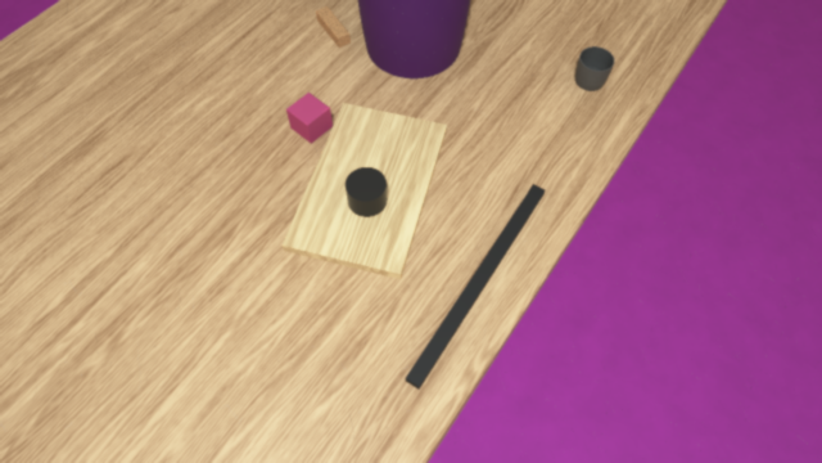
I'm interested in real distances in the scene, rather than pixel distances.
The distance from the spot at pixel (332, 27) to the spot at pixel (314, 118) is 15.9 cm.
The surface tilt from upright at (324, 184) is 90 deg.
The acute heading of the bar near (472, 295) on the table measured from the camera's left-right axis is 57 deg.
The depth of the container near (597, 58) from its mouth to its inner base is 2.8 cm.
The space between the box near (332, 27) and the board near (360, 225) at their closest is 9.9 cm.
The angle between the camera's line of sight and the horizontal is 59 deg.
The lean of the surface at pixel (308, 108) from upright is 90 deg.
